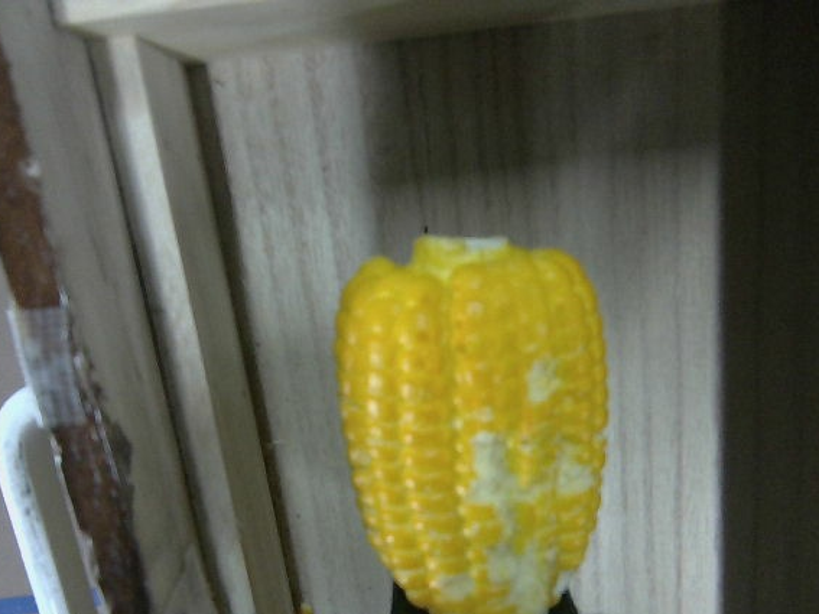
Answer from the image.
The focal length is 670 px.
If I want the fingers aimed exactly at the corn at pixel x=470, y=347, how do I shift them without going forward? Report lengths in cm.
Aiming the tool tip at the corn without moving forward requires 0.4 cm left and 6.4 cm up.
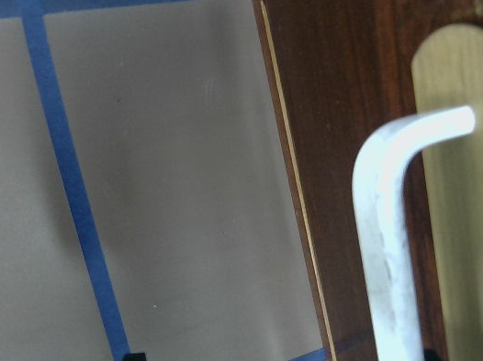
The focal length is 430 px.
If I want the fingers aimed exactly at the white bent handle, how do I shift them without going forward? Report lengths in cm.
Aiming the tool tip at the white bent handle without moving forward requires 2.7 cm right and 7.7 cm up.
